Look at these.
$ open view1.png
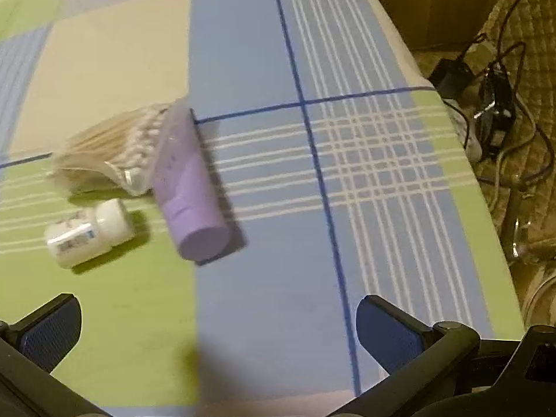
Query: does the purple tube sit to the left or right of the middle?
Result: left
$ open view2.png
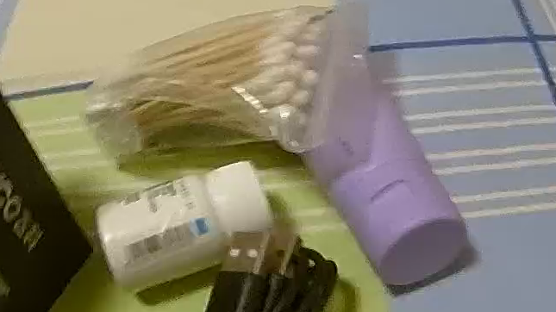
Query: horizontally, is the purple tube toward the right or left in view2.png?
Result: right
